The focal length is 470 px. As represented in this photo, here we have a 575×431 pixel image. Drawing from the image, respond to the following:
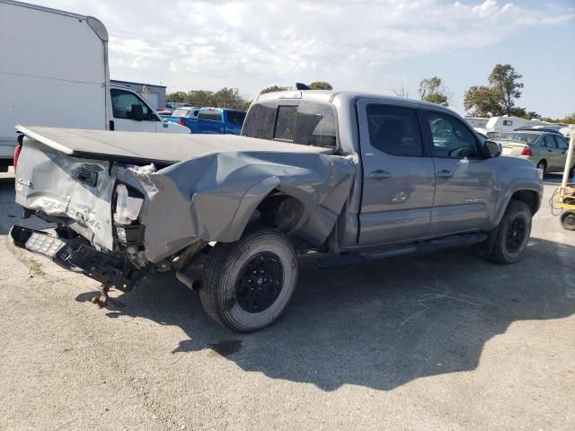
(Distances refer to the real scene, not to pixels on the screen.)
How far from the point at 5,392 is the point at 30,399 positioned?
0.57 ft

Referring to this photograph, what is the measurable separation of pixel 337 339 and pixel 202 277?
1.21m

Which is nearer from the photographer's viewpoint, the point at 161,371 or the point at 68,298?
the point at 161,371

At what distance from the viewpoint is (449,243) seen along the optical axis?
5.40m

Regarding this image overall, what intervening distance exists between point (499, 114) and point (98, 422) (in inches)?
1942

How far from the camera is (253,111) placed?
17.8ft

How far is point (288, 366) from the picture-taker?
3404 millimetres

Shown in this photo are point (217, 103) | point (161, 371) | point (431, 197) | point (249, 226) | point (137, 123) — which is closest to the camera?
point (161, 371)

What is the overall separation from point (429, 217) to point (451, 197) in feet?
1.36

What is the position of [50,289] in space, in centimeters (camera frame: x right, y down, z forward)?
(-220, 69, 441)

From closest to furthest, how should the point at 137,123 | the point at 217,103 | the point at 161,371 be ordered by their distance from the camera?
the point at 161,371 → the point at 137,123 → the point at 217,103

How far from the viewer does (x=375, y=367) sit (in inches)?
137

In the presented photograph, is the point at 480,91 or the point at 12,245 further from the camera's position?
the point at 480,91

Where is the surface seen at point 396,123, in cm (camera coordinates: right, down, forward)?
(109, -92, 471)

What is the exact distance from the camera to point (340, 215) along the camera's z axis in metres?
4.22

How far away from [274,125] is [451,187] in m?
2.02

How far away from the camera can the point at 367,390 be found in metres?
3.19

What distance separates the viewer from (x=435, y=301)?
4.87 meters

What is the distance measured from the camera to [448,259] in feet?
21.0

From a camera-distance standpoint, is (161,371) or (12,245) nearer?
(161,371)

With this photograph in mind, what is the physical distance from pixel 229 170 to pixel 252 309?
120cm

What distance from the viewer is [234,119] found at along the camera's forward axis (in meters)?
18.2

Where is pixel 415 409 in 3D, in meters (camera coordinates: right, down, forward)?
(0.81, 1.23, 3.00)
